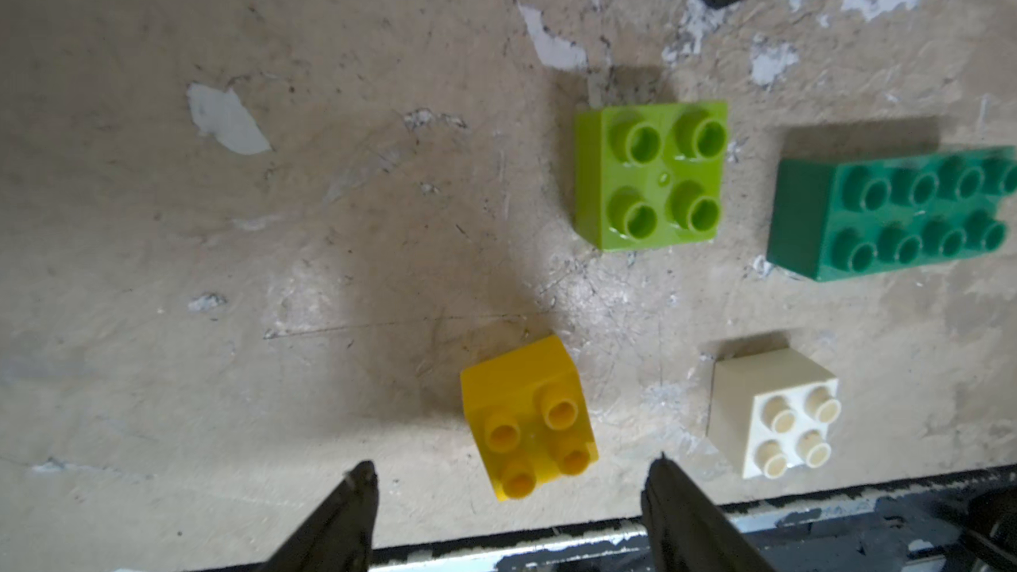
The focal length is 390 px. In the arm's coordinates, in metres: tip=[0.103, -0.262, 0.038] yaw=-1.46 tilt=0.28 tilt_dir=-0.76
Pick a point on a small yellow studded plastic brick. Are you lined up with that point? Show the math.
Small yellow studded plastic brick: at (529, 417)
Where the gripper would land: (513, 452)
Error right in the picture ~ 0.005 m
Error up in the picture ~ 0.009 m
Picture right, in the arm's axes = (cos(yaw), sin(yaw)) = (cos(-1.46), sin(-1.46)) = (0.111, -0.994)
Picture up, in the arm's axes = (-sin(yaw), cos(yaw)) = (0.994, 0.111)
Move = error right * picture right + error up * picture up = 0.005 * (0.111, -0.994) + 0.009 * (0.994, 0.111) = (0.010, -0.004) m
Target = tip + move = (0.103, -0.262) + (0.010, -0.004) = (0.113, -0.266) m
Distance to move = sqrt(0.010**2 + (-0.004)**2) = 0.011 m
Lined up (within 0.02 m)? 0.011 < 0.02, so yes
